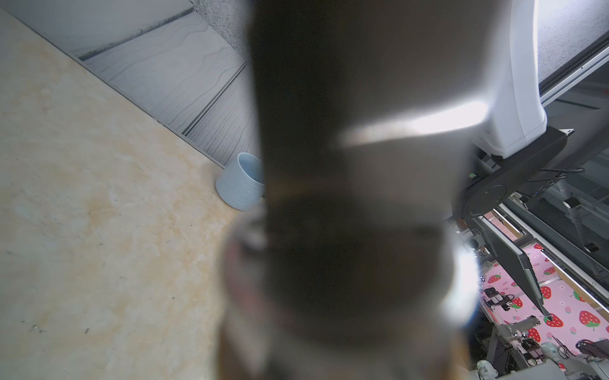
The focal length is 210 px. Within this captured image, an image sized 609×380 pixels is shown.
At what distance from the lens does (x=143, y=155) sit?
1.269ft

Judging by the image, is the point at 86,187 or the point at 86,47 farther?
the point at 86,47

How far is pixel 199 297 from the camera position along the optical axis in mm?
317

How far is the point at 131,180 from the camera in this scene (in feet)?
1.13

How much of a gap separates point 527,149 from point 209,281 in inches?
17.00

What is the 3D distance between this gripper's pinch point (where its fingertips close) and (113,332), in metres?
0.27

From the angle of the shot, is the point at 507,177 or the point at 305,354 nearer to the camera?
the point at 305,354

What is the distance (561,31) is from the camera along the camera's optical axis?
1.405 ft

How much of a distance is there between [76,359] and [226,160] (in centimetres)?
44.3

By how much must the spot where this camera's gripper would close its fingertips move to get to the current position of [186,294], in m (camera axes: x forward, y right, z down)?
(0.212, -0.181, 0.077)

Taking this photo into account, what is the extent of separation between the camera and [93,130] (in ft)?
1.13

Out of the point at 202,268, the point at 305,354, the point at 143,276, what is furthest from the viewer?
the point at 202,268

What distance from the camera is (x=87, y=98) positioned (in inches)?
14.62

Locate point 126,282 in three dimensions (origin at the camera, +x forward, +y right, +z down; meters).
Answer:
(0.265, -0.232, 0.096)

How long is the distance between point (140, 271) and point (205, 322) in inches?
4.26

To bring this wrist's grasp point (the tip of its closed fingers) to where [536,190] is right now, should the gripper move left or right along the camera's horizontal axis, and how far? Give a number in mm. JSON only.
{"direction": "right", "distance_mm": 446}

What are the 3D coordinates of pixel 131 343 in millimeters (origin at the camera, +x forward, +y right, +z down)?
(238, -203, 149)

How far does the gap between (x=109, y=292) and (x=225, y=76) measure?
0.43 meters

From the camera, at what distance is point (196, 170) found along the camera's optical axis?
0.46 m

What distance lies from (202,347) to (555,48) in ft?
2.73

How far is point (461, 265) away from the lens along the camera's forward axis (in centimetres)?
11.2

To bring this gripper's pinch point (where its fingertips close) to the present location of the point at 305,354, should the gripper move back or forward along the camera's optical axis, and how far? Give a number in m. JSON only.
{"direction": "back", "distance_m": 0.026}

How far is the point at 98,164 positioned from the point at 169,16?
1.016ft

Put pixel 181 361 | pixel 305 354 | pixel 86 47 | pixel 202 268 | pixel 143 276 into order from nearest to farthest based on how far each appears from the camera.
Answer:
pixel 305 354, pixel 181 361, pixel 143 276, pixel 202 268, pixel 86 47

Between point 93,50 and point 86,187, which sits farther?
point 93,50

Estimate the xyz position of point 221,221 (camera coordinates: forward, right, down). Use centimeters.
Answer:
(42.9, -18.1, 4.0)

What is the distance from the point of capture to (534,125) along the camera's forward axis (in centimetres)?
18.4
